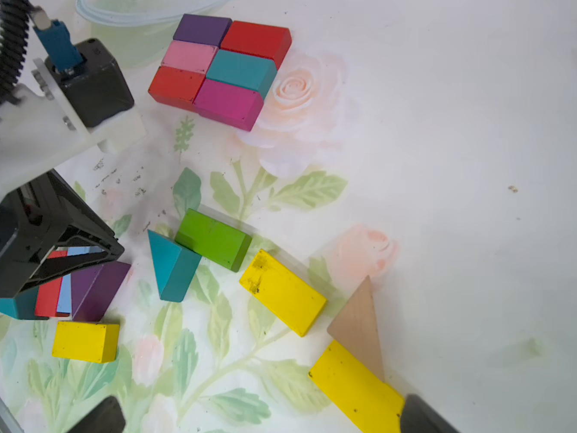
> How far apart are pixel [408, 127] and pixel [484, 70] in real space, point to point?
2.4 inches
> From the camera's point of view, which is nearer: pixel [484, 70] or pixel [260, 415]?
pixel [260, 415]
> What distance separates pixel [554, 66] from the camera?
8.6 inches
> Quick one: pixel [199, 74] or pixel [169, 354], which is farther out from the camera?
pixel [199, 74]
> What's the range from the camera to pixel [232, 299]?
8.8 inches
